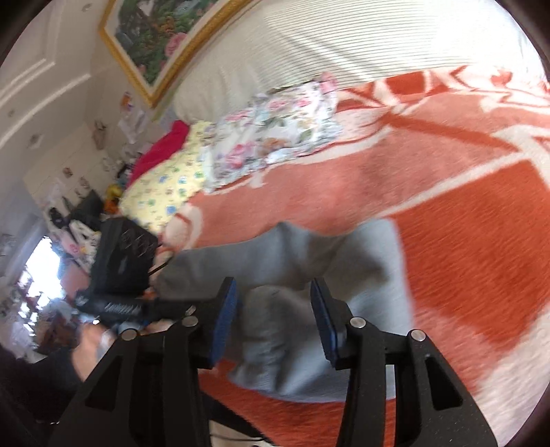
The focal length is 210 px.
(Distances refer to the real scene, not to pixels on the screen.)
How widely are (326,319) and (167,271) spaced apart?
0.364 m

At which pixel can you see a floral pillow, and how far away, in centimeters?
(275, 130), 49.4 centimeters

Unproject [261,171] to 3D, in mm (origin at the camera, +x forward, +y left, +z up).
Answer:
(515, 30, 138)

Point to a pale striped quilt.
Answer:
(327, 45)

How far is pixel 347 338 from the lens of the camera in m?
0.068

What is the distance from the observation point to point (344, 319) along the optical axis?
7.7 cm

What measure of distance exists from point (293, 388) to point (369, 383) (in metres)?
0.095

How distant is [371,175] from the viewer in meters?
0.288

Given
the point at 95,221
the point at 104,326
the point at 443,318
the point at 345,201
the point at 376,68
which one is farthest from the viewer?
the point at 95,221

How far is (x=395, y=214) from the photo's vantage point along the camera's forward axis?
20.8 centimetres

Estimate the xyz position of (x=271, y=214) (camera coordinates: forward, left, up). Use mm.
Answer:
(375, 3, 21)

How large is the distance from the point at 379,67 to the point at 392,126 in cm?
23.9

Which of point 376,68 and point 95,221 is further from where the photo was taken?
point 95,221

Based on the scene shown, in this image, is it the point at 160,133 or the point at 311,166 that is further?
the point at 160,133

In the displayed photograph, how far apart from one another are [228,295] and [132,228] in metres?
0.157

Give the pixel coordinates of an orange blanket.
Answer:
[464, 241]

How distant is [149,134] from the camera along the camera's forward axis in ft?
4.746

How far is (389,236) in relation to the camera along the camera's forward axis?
0.154 m

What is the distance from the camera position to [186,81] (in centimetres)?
68.1

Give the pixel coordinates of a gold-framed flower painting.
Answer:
(161,37)

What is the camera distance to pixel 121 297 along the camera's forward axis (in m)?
0.128
